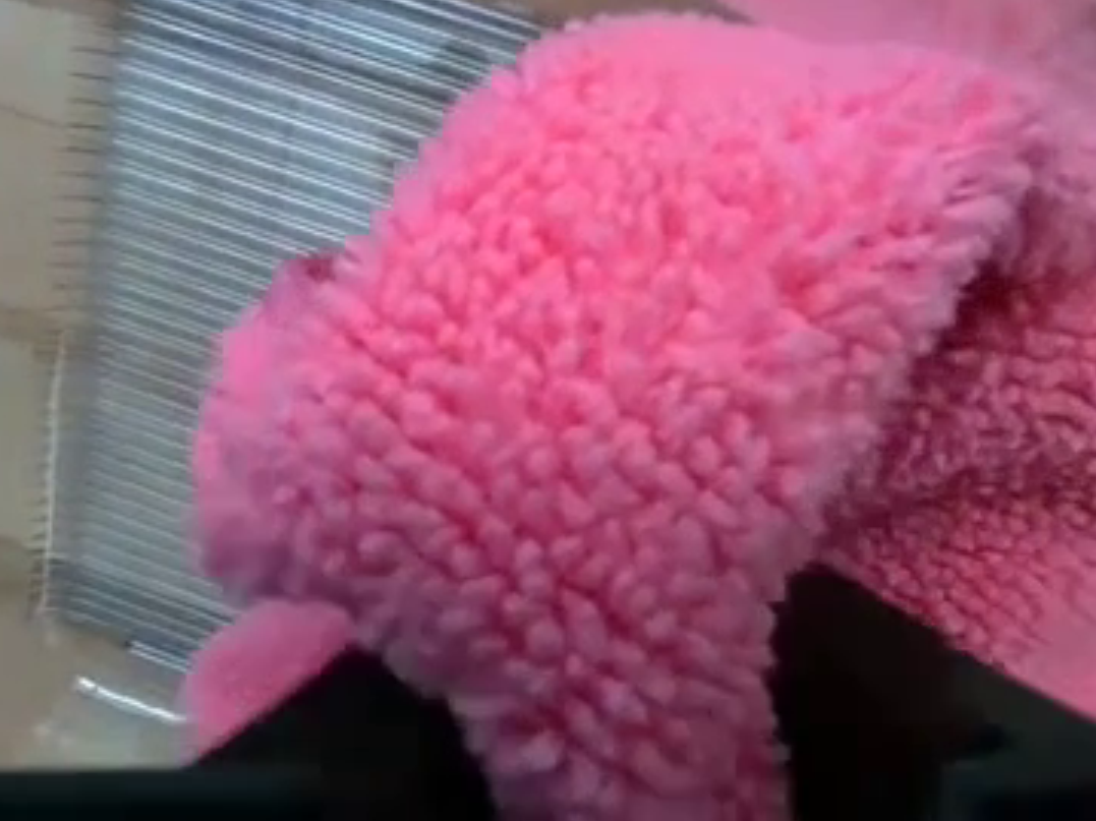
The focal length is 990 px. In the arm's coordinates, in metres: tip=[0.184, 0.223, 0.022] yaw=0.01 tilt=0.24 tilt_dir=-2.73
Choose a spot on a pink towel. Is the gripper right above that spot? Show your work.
Pink towel: at (627, 605)
Spot straight below the gripper: (631, 561)
Gap right in the picture ≈ 0.004 m
Gap up in the picture ≈ 0.020 m (measured parallel to the ground, though from here the point appears below the landing spot)
Picture right, in the arm's axes = (cos(yaw), sin(yaw)) = (cos(0.01), sin(0.01)) = (1.000, 0.010)
Picture up, in the arm's axes = (-sin(yaw), cos(yaw)) = (-0.010, 1.000)
Move = gap right × picture right + gap up × picture up = 0.004 × (1.000, 0.010) + 0.020 × (-0.010, 1.000) = (0.004, 0.020) m
Goal = tip + move = (0.184, 0.223) + (0.004, 0.020) = (0.188, 0.243) m
Distance to move = √(0.004² + 0.020²) = 0.02040 m
Lined up (within 0.02 m)? 0.02040 ≥ 0.02, so no
